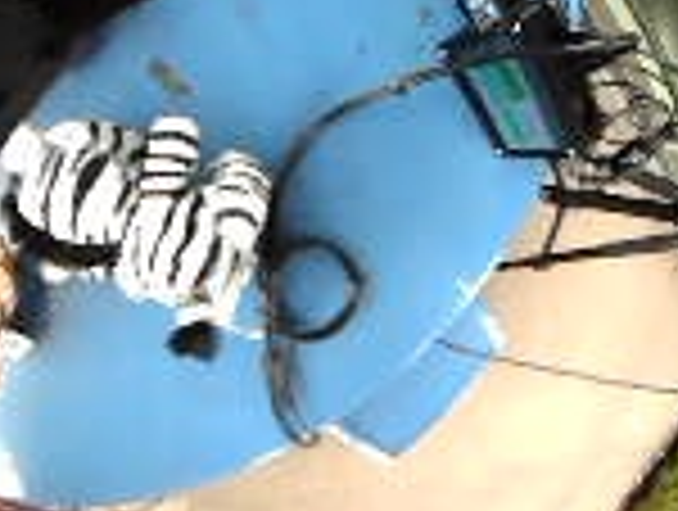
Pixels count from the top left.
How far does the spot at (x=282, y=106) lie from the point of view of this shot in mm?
The range from the camera to the spot at (x=282, y=106) is 249 millimeters.
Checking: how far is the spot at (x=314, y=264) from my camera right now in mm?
Relative to the camera, the spot at (x=314, y=264) sits at a depth of 285 millimeters.
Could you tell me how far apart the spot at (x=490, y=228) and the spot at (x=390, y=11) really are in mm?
The distance separating the spot at (x=490, y=228) and the spot at (x=390, y=11) is roughly 239 millimeters.
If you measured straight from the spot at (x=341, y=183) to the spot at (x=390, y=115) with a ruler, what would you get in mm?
From the spot at (x=341, y=183) to the spot at (x=390, y=115) it is 76 millimeters.
